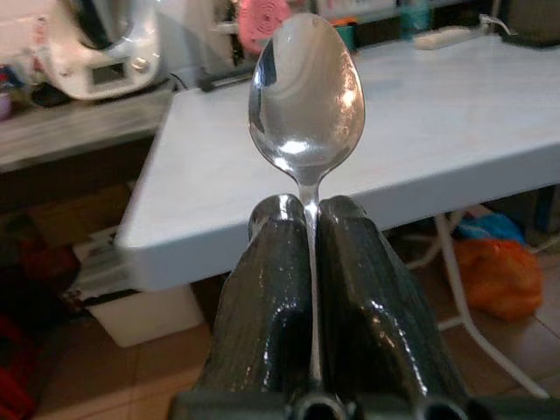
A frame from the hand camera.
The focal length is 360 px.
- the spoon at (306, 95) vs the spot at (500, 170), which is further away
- the spot at (500, 170)
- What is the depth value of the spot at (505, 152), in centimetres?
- 29.0 centimetres
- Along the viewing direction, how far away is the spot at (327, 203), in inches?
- 4.1 inches
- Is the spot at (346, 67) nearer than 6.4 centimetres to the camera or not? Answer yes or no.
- no
